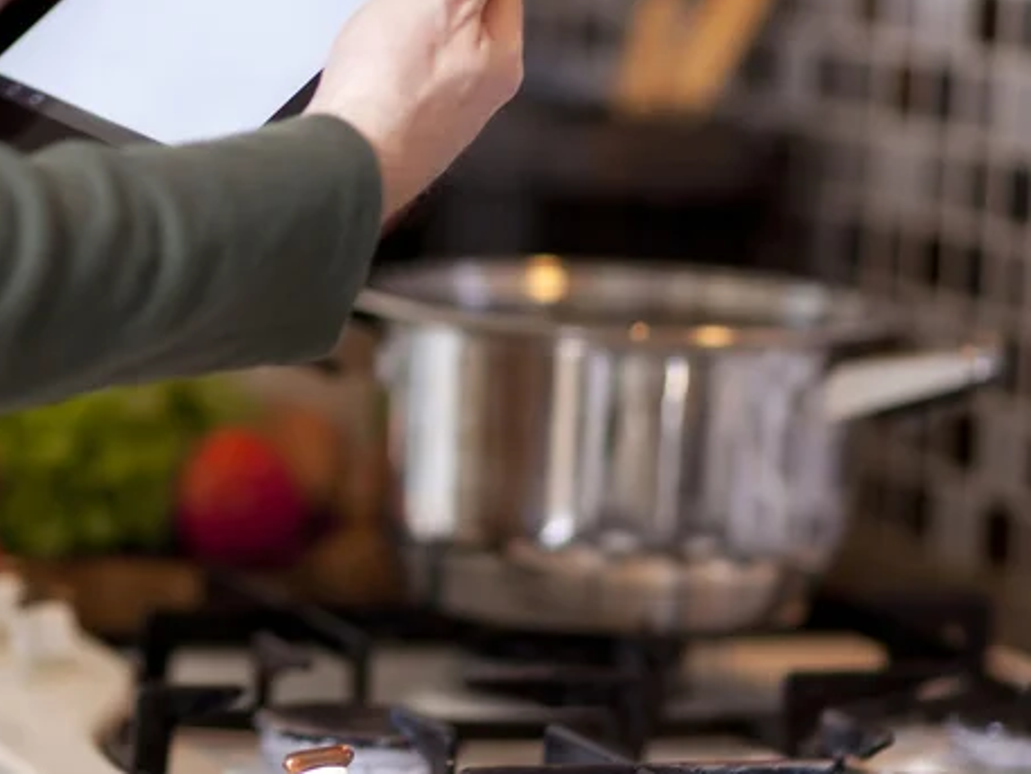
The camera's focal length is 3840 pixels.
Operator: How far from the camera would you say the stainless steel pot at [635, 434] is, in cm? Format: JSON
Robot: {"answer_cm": 188.4}
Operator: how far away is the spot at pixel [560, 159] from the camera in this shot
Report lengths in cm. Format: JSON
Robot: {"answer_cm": 259.2}
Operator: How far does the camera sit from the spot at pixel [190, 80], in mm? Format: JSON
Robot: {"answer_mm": 1593}
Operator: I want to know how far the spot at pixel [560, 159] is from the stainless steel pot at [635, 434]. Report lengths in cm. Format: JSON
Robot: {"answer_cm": 72.0}
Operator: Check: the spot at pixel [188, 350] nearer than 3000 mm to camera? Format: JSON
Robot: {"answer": true}
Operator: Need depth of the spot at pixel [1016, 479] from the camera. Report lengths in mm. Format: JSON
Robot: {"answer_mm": 2318}
